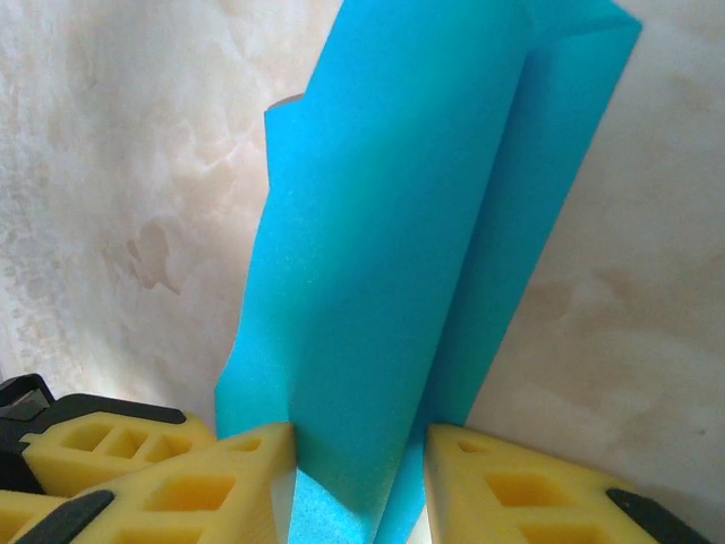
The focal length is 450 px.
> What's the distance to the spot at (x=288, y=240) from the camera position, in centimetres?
9.3 cm
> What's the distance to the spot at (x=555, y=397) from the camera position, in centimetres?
7.4 cm
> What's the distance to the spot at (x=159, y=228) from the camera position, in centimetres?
16.4 cm
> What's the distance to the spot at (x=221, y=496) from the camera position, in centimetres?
7.1 cm
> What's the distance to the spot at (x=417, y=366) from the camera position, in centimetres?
8.0 cm
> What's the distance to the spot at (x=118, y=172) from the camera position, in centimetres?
18.1 cm
